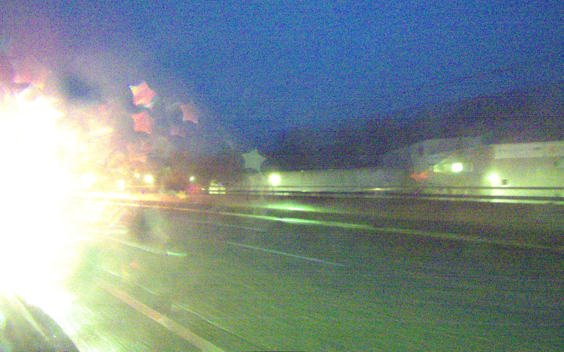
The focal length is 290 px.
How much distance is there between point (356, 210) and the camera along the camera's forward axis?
8.52 meters

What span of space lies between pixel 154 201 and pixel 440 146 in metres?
57.8

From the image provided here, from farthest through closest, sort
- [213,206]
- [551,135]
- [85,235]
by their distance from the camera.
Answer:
[551,135] > [213,206] > [85,235]

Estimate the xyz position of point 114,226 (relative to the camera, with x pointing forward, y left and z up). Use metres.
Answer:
(9.92, 5.53, -1.69)

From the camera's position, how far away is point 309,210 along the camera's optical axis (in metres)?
9.63

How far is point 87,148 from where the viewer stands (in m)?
30.1

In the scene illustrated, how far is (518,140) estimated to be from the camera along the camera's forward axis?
34011mm

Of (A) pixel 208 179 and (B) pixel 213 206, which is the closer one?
(B) pixel 213 206

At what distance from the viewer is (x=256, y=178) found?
76.5 metres

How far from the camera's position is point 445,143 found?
5794cm

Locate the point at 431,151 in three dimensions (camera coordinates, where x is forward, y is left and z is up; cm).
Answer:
(5843, -3069, 453)

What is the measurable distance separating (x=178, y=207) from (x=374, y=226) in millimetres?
9896

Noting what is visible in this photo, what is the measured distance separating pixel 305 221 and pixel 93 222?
315 inches

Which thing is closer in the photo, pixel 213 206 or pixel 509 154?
pixel 213 206

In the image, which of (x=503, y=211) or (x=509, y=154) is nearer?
(x=503, y=211)

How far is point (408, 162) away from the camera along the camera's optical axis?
42896 mm

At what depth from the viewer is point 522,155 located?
112ft

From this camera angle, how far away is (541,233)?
19.3 ft

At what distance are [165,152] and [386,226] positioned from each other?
3520cm

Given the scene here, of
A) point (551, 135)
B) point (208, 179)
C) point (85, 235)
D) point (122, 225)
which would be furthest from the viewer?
point (208, 179)

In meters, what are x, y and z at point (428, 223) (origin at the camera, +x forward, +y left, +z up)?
(7.32, -3.76, -1.17)

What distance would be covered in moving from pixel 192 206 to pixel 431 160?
54.7 metres

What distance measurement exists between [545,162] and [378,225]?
37.9 metres
